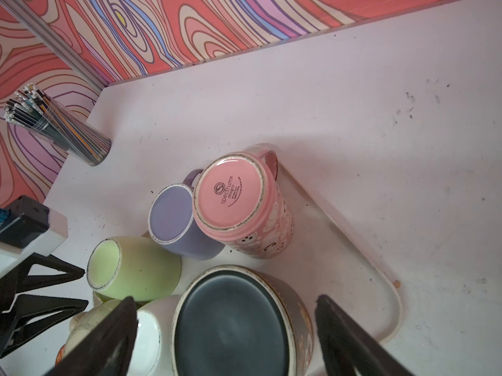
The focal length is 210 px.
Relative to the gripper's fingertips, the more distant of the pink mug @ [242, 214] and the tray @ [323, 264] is the tray.
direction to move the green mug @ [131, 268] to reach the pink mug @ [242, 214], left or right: right
